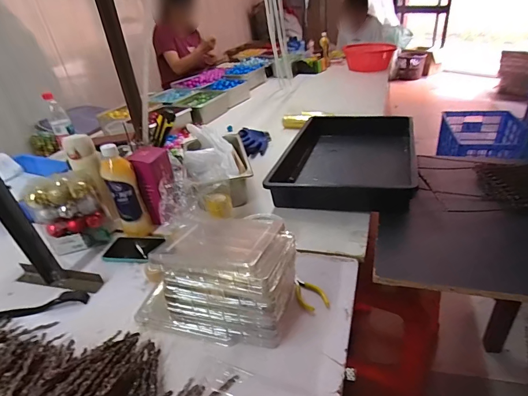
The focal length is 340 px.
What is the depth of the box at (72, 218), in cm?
75.3
